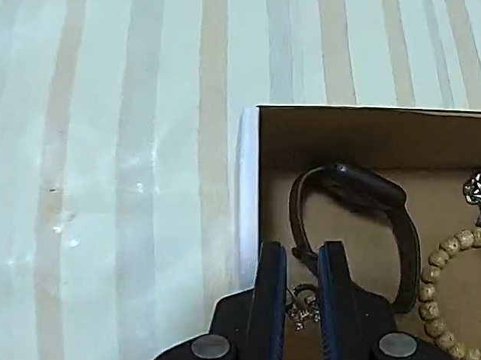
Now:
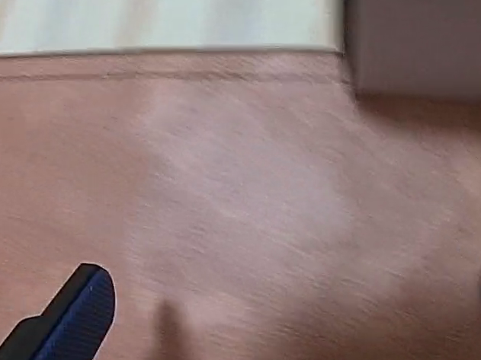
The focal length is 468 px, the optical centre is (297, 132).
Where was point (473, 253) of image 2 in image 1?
out of view
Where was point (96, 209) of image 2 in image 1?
out of view
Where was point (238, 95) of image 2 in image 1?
out of view
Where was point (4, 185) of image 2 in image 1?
out of view
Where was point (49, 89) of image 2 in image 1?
out of view
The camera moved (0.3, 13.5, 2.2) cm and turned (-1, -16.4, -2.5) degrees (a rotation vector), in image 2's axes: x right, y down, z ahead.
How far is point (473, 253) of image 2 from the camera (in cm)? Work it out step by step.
Match in image 1: out of view, so can't triangulate
Depth ≈ 13.8 cm
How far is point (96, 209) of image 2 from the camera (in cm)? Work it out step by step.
Match in image 1: out of view, so can't triangulate
Depth ≈ 15.5 cm
